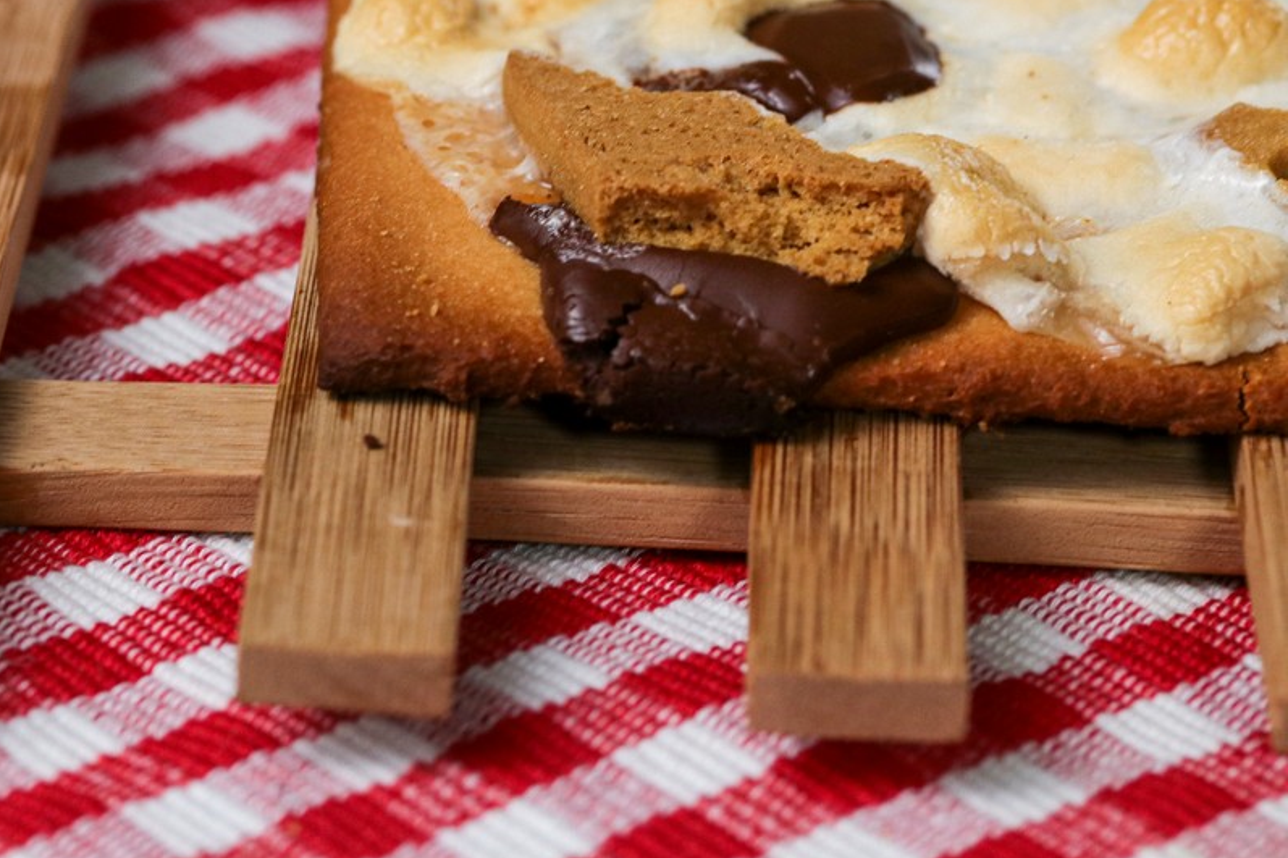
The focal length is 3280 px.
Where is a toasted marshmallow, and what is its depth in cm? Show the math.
Location: (984, 228)
Edge pixels: (904, 136), (1056, 312)
Span in pixels = √((1056 - 904)² + (312 - 136)²) = 233 px
Actual span ≈ 2.3 cm
Distance from the camera = focal length · actual span / span in pixels = 3280 · 2.3 / 233 = 32.4 cm
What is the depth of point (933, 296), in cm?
33.0
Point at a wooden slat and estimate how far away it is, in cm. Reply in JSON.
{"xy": [582, 480], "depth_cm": 33.6}
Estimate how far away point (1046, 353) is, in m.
0.328
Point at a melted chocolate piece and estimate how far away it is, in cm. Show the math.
Location: (705, 322)
Edge pixels: (542, 307), (941, 322)
Span in pixels = √((941 - 542)² + (322 - 307)²) = 399 px
Actual span ≈ 4.0 cm
Distance from the camera = focal length · actual span / span in pixels = 3280 · 4.0 / 399 = 32.9 cm
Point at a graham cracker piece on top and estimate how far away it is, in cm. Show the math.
Location: (708, 175)
Edge pixels: (506, 110), (913, 233)
Span in pixels = √((913 - 506)² + (233 - 110)²) = 425 px
Actual span ≈ 4.3 cm
Distance from the camera = focal length · actual span / span in pixels = 3280 · 4.3 / 425 = 33.2 cm
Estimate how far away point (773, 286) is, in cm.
32.8
